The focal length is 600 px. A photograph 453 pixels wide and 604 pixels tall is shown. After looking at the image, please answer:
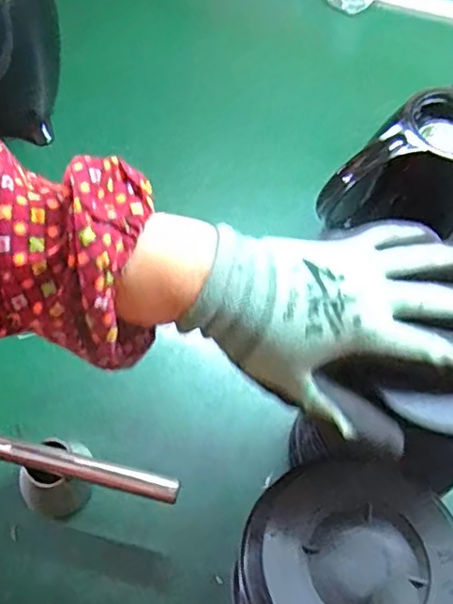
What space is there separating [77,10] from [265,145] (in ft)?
1.29

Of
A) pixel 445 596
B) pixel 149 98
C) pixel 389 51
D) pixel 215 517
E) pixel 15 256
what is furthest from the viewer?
pixel 149 98

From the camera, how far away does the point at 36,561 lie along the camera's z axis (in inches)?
18.45

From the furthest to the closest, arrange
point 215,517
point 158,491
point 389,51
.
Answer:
point 389,51 → point 215,517 → point 158,491

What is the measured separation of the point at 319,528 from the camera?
338 mm

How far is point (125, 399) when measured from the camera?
54.4 centimetres

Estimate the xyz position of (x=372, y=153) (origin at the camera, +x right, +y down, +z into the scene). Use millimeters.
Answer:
(112, -114, 457)

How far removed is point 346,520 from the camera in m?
0.34

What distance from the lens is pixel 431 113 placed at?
0.49 metres

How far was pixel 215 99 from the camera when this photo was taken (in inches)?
41.35

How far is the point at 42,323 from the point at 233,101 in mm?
836

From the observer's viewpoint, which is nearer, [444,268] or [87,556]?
[444,268]

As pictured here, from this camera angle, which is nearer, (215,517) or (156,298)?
(156,298)

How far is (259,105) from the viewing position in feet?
3.42

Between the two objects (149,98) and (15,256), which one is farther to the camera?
(149,98)

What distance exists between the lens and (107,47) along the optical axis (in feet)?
3.29

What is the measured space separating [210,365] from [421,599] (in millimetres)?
283

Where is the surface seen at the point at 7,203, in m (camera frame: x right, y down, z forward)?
(-0.107, -0.048, 0.285)

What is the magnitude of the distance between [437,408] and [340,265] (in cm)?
9.3

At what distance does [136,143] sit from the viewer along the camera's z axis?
1.13 metres

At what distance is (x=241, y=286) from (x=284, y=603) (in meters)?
0.17

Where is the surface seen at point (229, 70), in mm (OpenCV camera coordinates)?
(5, -394, 1006)

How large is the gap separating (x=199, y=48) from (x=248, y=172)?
9.63 inches
